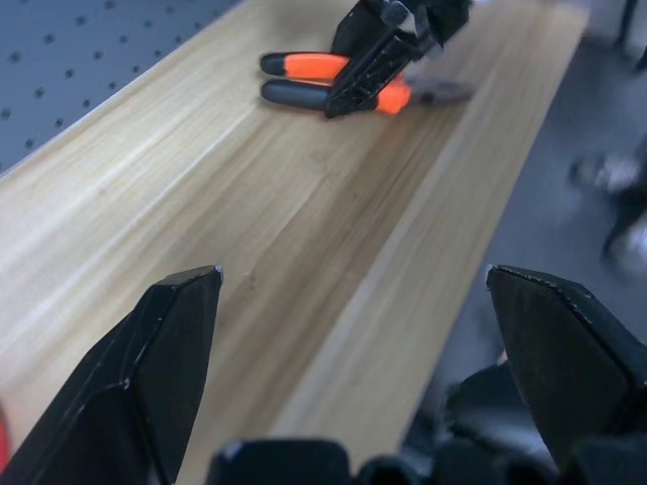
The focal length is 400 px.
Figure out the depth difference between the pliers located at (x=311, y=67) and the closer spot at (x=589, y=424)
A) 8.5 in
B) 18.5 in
A) 8.5 in
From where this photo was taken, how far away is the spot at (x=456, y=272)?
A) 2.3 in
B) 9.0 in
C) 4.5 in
B) 9.0 in
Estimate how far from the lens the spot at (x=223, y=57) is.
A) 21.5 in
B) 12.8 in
B) 12.8 in
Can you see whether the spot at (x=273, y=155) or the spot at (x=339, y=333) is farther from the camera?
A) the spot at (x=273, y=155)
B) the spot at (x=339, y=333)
A) the spot at (x=273, y=155)
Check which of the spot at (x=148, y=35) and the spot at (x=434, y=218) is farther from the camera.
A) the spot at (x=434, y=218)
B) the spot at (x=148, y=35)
B) the spot at (x=148, y=35)
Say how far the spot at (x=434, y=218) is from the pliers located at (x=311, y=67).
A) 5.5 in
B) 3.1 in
A) 5.5 in
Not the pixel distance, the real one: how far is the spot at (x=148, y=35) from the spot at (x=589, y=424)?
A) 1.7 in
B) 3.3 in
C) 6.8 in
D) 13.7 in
D) 13.7 in
